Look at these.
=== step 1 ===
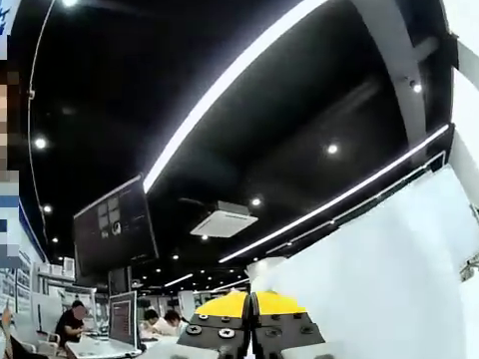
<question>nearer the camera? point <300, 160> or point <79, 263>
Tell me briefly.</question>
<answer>The nearer one is point <79, 263>.</answer>
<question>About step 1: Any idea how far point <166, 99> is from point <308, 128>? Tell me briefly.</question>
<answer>That's roughly 1.88 metres.</answer>
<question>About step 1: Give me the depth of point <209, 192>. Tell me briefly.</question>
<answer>The depth is 3.44 metres.</answer>
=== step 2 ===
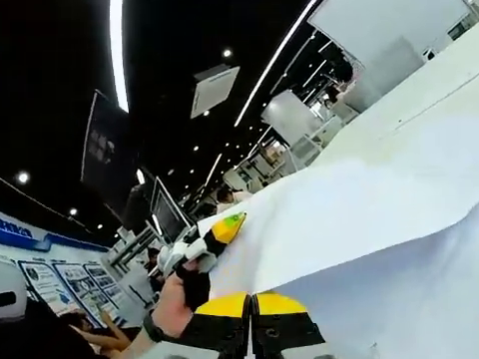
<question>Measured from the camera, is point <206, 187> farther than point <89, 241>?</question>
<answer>Yes.</answer>
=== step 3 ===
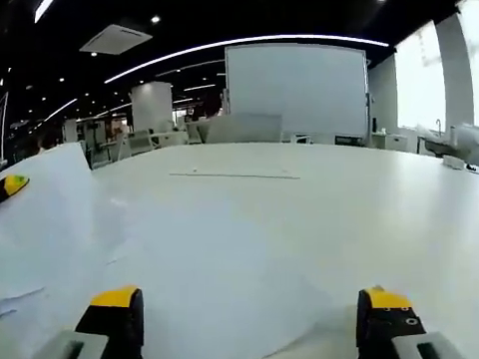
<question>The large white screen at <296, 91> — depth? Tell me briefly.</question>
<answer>The large white screen at <296, 91> sits about 1.16 metres away.</answer>
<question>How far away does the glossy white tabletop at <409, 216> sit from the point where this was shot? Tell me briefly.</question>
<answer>Roughly 0.21 metres.</answer>
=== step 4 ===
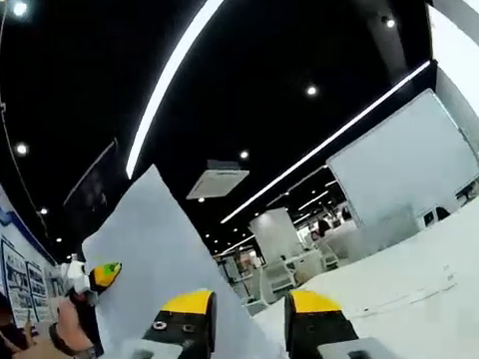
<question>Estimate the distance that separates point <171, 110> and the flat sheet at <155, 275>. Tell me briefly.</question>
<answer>Approximately 2.61 metres.</answer>
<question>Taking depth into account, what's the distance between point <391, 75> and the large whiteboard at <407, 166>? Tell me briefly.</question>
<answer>They're about 3.36 metres apart.</answer>
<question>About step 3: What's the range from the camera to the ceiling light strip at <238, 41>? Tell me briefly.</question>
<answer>I'd say 3.62 metres.</answer>
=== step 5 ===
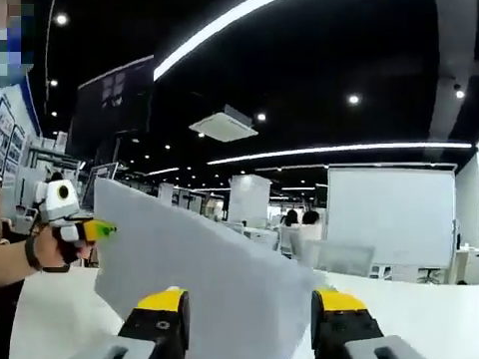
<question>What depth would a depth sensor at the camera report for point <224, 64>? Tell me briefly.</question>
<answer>2.59 metres or so.</answer>
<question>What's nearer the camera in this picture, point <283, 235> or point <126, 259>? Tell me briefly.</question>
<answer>Closer: point <126, 259></answer>
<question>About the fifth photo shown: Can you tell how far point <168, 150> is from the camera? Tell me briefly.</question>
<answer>Its depth is about 5.54 metres.</answer>
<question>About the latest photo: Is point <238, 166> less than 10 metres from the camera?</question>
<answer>Yes.</answer>
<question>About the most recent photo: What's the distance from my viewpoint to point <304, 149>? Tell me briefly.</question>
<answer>The camera is 4.49 metres from point <304, 149>.</answer>
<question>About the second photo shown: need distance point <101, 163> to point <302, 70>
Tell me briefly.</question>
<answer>About 5.80 metres apart.</answer>
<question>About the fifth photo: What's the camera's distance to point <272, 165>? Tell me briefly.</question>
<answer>About 5.24 metres from the camera.</answer>
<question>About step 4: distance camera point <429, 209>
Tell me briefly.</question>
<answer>Point <429, 209> sits about 0.79 metres away.</answer>
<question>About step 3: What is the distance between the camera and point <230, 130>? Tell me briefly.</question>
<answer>Its depth is about 1.17 metres.</answer>
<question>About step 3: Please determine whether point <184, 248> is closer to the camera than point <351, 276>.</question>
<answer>No.</answer>
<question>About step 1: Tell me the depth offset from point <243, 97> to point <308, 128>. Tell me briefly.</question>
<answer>Something like 0.51 metres.</answer>
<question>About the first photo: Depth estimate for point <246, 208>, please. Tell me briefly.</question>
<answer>It's about 3.87 metres away.</answer>
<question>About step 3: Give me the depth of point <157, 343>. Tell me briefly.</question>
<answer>Approximately 0.09 metres.</answer>
